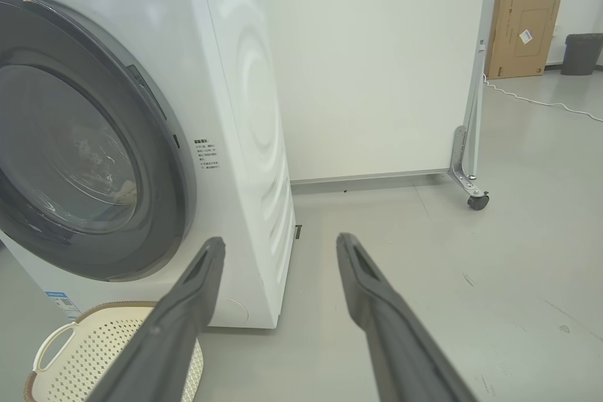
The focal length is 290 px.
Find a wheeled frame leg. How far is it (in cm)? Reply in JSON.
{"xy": [478, 196], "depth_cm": 90.8}
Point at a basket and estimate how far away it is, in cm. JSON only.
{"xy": [59, 386], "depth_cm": 53.2}
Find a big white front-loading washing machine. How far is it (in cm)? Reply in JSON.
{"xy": [97, 101], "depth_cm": 39.2}
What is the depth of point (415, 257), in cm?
78.9
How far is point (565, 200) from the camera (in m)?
0.895
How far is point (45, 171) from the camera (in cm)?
53.5
